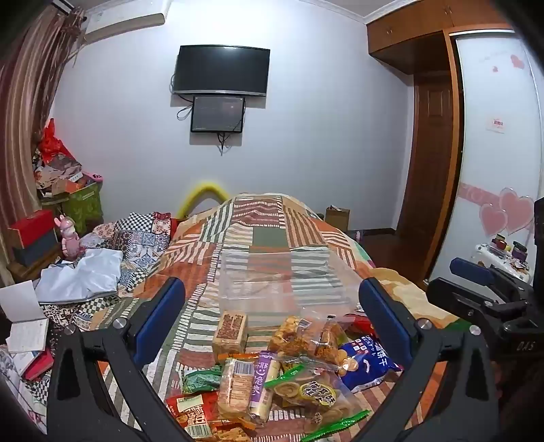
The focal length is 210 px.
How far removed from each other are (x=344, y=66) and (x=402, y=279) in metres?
1.973

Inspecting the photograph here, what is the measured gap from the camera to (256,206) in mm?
809

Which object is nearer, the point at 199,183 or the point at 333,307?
the point at 333,307

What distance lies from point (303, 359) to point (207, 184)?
1589mm

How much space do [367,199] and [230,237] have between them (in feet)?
6.232

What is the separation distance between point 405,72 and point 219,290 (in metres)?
2.852

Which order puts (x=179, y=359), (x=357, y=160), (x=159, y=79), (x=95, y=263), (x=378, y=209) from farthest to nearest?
(x=378, y=209) → (x=357, y=160) → (x=159, y=79) → (x=95, y=263) → (x=179, y=359)

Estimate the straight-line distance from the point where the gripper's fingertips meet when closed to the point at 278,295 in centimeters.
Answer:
31.7

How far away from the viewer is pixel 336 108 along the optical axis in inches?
65.64

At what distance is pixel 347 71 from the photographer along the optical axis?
61.23 inches

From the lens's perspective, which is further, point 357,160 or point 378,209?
point 378,209

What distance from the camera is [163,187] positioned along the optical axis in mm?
1532

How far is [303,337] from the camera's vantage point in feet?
0.760

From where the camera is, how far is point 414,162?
6.337 ft

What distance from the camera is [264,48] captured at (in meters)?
1.326

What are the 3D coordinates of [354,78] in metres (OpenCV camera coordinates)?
(0.805, -1.386, 1.597)

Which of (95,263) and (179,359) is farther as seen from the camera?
(95,263)

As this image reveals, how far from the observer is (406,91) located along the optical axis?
1.777 m

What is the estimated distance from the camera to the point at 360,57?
4.992 feet

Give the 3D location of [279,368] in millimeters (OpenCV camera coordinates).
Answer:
(9, 199, 228)

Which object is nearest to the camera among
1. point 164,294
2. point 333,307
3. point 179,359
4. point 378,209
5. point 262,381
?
point 164,294

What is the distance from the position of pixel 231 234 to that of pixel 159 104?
1.375 m

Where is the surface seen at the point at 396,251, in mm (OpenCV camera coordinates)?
(1383, 362, 2017)

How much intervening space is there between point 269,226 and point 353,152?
1.566 metres

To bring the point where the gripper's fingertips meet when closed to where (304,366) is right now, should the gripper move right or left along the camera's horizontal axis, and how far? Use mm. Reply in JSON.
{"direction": "right", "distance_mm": 38}

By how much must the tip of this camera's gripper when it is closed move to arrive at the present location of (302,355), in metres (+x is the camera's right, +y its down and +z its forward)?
(0.038, 0.133, 0.086)

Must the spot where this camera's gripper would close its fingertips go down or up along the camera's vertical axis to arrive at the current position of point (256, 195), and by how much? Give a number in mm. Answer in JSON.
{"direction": "up", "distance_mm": 142}
